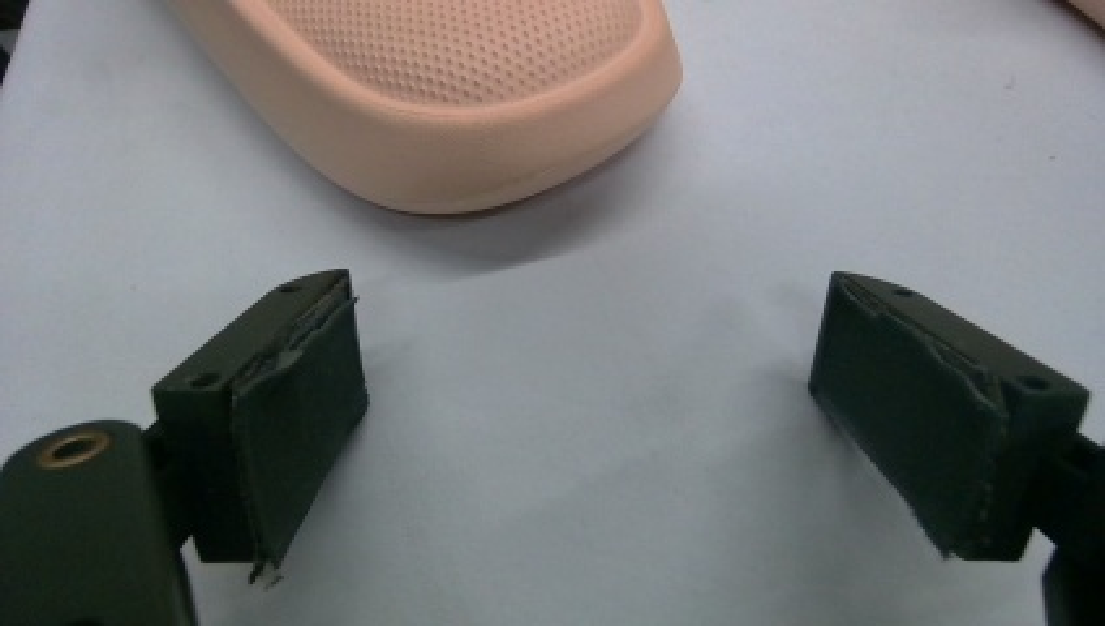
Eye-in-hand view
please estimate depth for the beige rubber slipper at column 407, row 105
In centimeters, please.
10.0 cm
